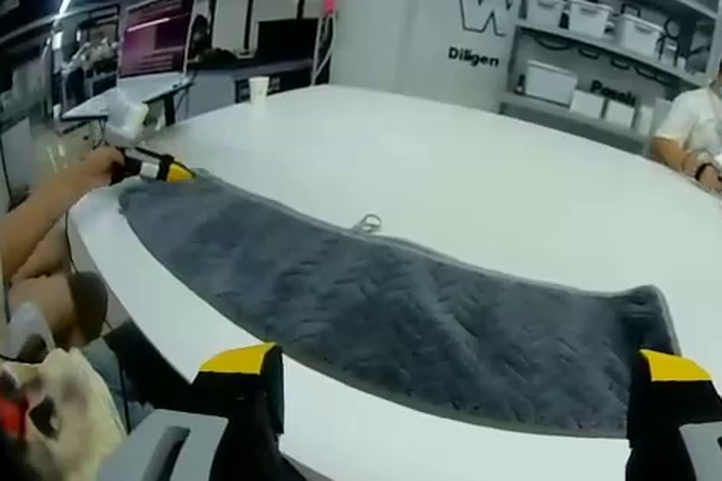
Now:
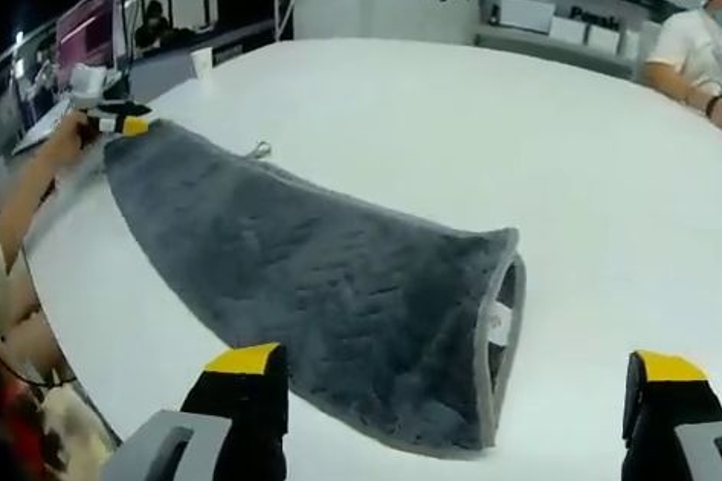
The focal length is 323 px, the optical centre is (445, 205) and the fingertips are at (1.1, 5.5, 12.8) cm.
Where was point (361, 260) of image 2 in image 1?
[407, 297]
